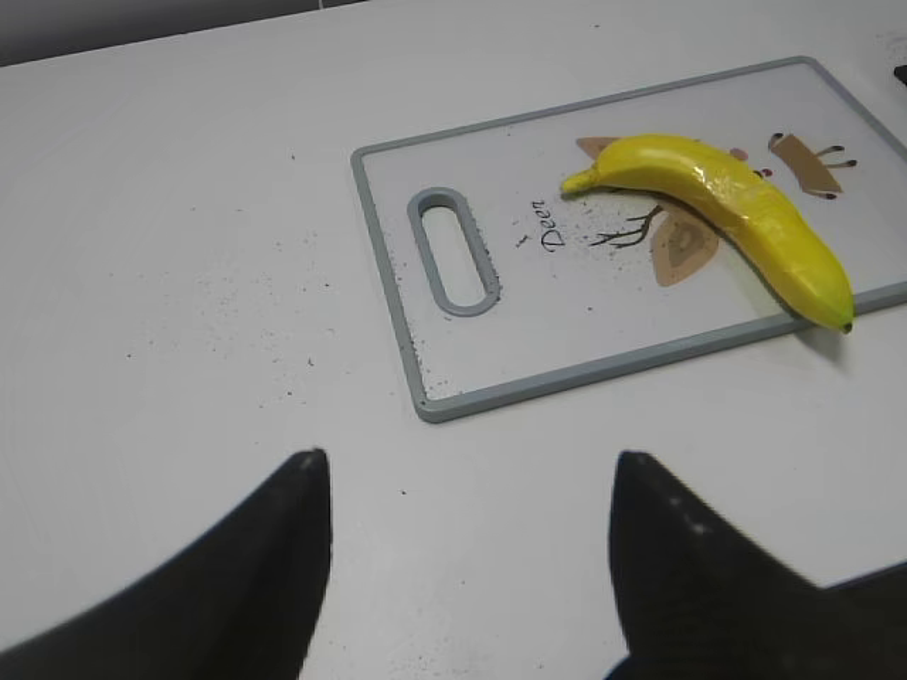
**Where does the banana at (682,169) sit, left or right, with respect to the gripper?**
Right.

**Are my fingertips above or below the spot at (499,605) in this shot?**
Above.

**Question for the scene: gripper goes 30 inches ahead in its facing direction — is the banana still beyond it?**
No.

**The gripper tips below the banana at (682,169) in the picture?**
Yes.

